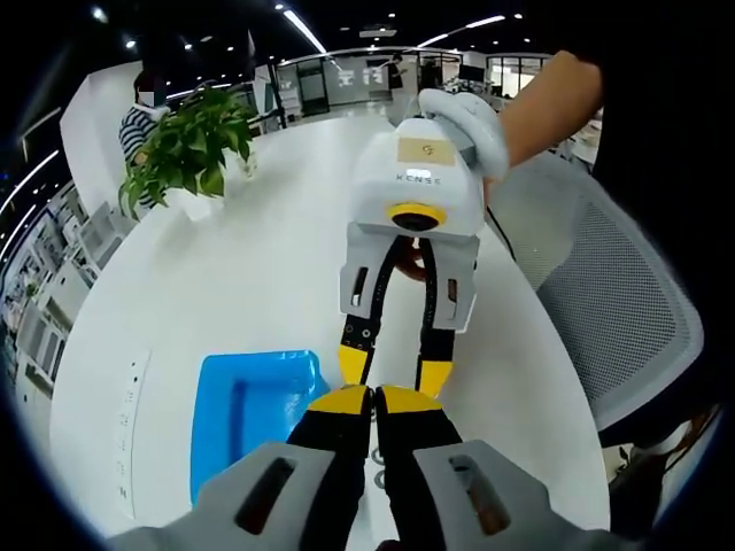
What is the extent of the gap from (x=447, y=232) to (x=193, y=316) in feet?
1.192

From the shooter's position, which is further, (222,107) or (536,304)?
(222,107)

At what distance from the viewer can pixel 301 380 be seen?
0.216m

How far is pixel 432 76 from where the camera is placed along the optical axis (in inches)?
142.99

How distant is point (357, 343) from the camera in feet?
0.525

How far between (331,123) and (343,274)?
4.775 ft

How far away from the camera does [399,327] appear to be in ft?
0.855

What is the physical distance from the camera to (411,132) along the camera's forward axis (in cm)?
9.8

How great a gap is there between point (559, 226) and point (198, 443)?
51.8cm

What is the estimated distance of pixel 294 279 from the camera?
0.327m

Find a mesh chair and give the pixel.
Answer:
[609,297]

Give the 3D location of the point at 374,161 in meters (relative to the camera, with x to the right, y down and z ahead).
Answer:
(0.001, -0.050, 0.097)

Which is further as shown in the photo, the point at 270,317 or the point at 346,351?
the point at 270,317

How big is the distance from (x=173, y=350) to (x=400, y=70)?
5759 millimetres

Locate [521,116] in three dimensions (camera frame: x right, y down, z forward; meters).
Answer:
(0.140, -0.149, 0.157)

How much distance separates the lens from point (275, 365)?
7.74 inches

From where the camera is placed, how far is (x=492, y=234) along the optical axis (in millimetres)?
360

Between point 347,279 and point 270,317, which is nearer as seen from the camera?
point 347,279
